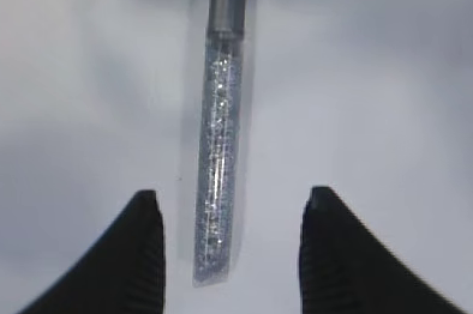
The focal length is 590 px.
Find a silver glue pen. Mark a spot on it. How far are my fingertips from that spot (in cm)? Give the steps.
Where the fingertips would meet: at (228, 204), depth ≈ 12.1 cm
Silver glue pen: at (222, 89), depth ≈ 21.4 cm
Forward = object depth − fingertip depth = 21.4 − 12.1 = 9.3 cm
Right of the fingertips ≈ -0.3 cm
Down from the fingertips ≈ -2.3 cm
Total distance = √(forward² + right² + down²) = √(9.3² + (-0.3)² + (-2.3)²) = 9.6 cm
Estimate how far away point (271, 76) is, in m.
0.223
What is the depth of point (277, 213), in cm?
23.3
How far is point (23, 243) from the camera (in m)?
0.247
